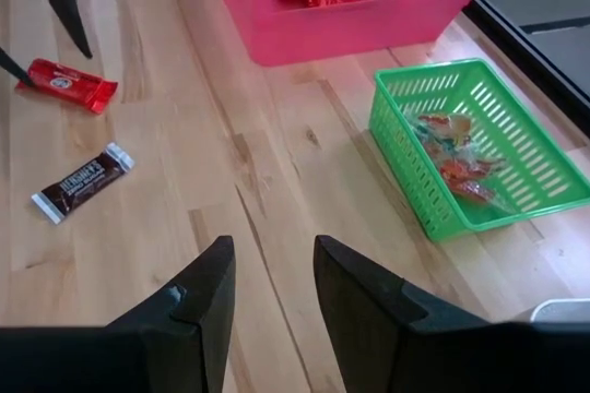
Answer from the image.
Q1. Quick one, camera's view: which side of the brown bar is closer to the gripper, left or right?
A1. Right.

Q2. Dragging the brown bar to the right in the image: toward the centre or away from the centre?
A2. Toward the centre.

